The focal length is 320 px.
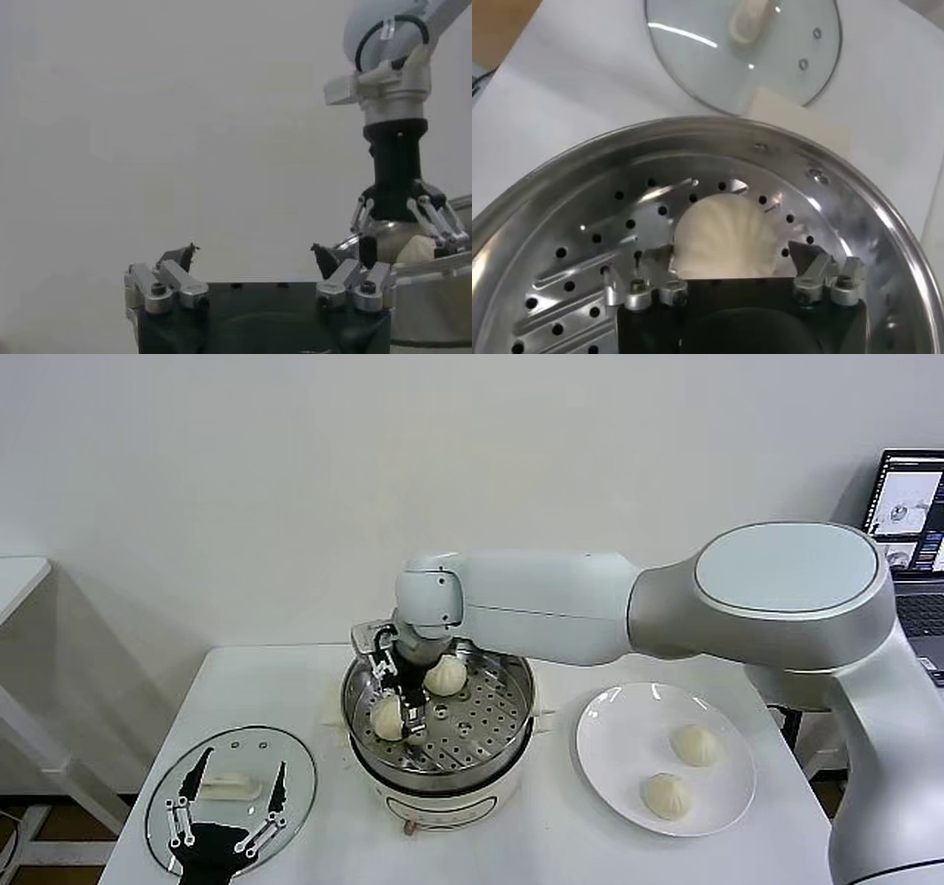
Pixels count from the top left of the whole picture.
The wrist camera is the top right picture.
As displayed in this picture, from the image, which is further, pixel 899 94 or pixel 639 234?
pixel 899 94

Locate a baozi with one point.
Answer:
(727, 243)

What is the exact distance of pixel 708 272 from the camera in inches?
9.12

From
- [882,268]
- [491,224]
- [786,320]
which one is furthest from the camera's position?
[882,268]

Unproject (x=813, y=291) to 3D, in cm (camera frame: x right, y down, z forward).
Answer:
(4.8, 5.2, 14.0)

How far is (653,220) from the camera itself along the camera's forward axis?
9.99 inches

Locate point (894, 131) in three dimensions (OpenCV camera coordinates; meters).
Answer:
(0.284, -0.069, 0.466)

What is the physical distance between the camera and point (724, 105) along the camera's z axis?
1.353ft

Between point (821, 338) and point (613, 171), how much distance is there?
0.187 m

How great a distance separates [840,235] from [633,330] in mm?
190

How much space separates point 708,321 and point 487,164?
0.334m

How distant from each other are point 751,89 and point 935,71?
32.6 cm

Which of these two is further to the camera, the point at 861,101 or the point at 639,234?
the point at 861,101

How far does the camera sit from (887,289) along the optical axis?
24.0 centimetres

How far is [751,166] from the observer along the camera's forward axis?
0.849ft

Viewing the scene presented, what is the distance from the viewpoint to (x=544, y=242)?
24.1 centimetres

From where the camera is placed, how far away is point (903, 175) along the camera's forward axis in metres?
0.460

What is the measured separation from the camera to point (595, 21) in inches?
15.61
